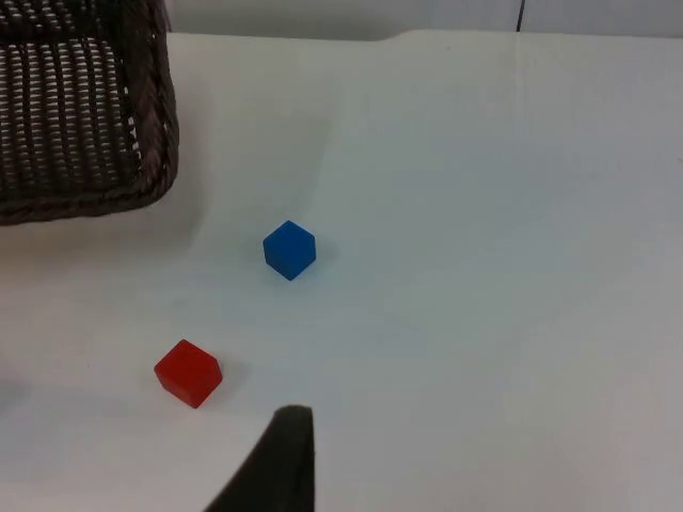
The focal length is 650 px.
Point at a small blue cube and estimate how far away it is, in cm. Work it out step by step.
Position in the image: (289, 249)
Edge pixels: (272, 231), (308, 267)
Apparent size = sqrt((308 - 272)^2 + (267 - 231)^2) = 51 px
Actual size: about 4.0 cm
Depth = focal length * actual size / apparent size = 650 * 4.0 / 51 = 51.0 cm
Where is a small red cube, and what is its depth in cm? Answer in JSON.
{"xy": [189, 371], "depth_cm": 42.4}
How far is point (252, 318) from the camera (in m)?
0.48
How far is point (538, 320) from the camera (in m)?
0.48
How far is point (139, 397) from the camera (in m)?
0.45
